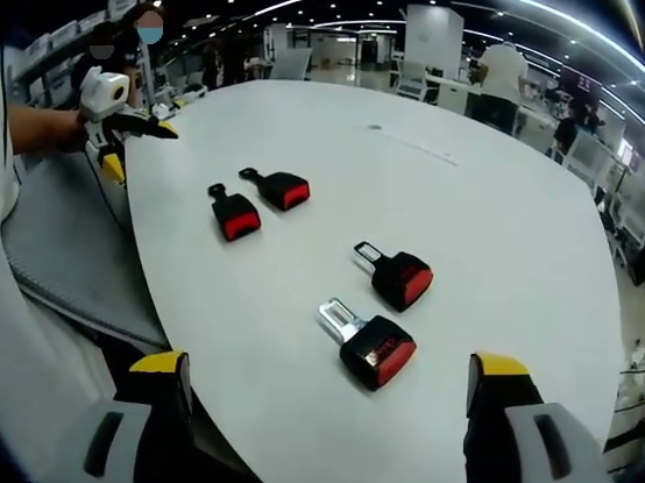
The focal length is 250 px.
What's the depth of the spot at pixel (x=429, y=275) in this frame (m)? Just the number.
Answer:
0.240
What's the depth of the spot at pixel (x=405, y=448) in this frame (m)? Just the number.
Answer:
0.134
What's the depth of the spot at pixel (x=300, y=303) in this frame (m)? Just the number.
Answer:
0.242
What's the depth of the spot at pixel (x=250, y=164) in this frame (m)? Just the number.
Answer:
0.466
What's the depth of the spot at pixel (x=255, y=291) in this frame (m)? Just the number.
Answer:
0.251
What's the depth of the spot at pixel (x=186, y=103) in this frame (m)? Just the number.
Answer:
1.044
